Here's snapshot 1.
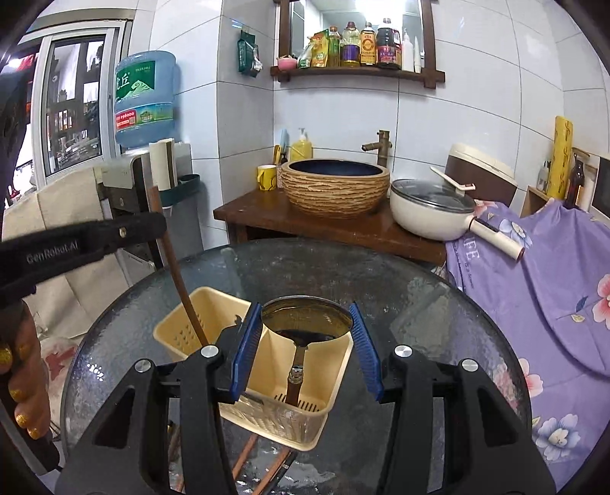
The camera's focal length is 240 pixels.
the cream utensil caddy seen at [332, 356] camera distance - 164 mm
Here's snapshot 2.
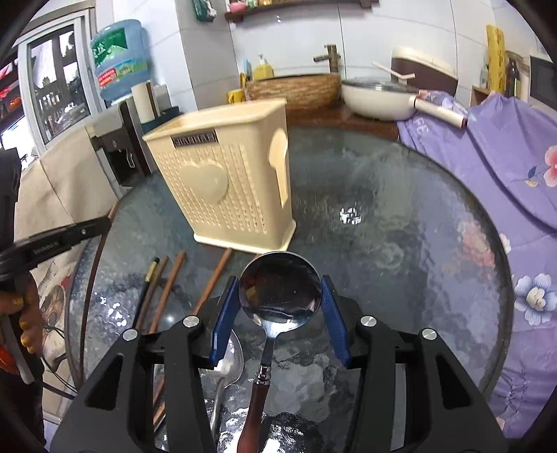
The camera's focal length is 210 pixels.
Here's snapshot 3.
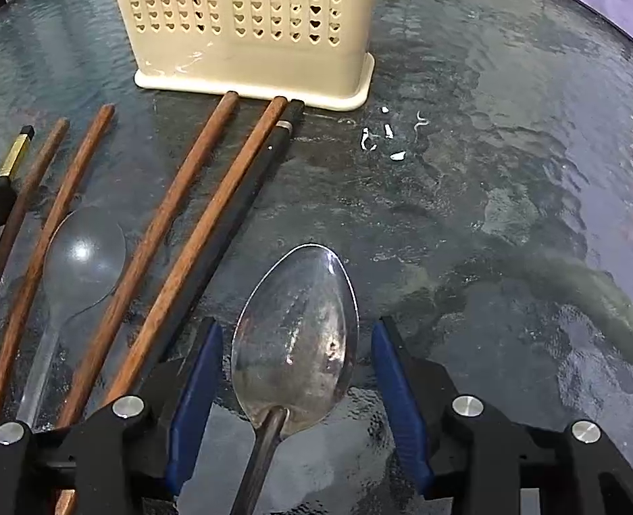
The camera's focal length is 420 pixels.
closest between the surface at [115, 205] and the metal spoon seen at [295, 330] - the metal spoon seen at [295, 330]
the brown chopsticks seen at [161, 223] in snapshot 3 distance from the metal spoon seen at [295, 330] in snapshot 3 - 75 mm
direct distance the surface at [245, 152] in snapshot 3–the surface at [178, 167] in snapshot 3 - 31 mm
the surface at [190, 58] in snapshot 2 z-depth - 659 mm
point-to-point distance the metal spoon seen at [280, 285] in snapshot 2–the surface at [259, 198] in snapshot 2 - 100 mm
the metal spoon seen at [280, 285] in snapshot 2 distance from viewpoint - 113 mm
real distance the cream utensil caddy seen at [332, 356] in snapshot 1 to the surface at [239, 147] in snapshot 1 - 906 mm
